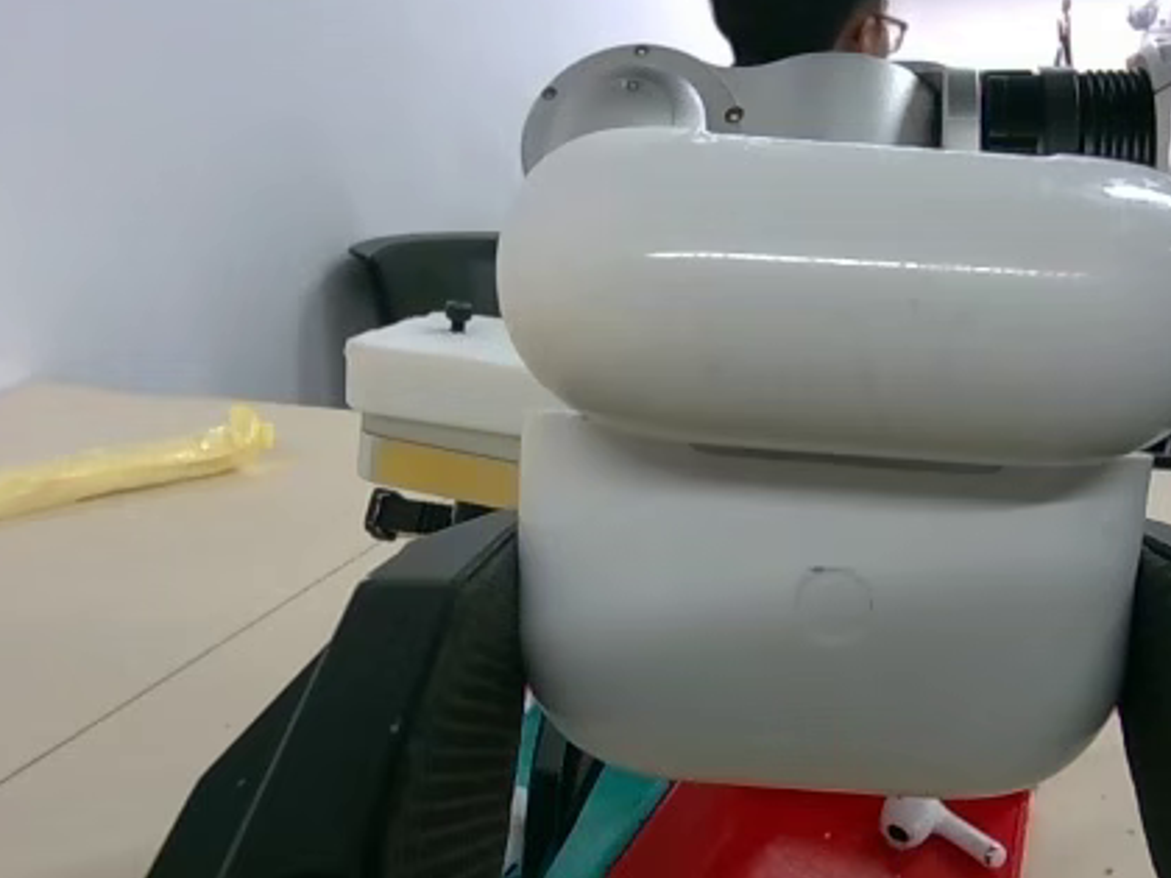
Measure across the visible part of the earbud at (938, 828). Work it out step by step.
True size ~ 3.3 cm
Edge pixels: (883, 817), (995, 840)
Size in the image = sqrt((995 - 883)**2 + (840 - 817)**2) = 114 px
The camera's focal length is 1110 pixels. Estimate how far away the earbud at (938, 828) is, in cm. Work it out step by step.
Distance = focal length * true size / size in the image = 1110 * 3.3 / 114 = 32.1 cm
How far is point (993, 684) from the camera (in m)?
0.084
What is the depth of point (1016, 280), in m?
0.074
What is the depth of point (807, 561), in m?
0.083
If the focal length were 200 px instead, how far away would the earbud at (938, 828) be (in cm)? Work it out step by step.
Distance = focal length * true size / size in the image = 200 * 3.3 / 114 = 5.8 cm
